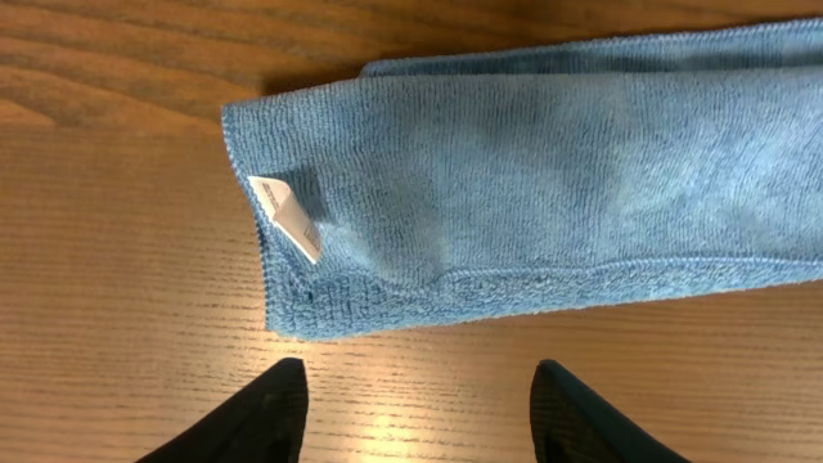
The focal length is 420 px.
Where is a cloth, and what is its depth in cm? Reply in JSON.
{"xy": [584, 174], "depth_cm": 16.4}
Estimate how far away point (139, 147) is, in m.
0.17
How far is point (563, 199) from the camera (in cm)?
16.7
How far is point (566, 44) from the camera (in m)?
0.17
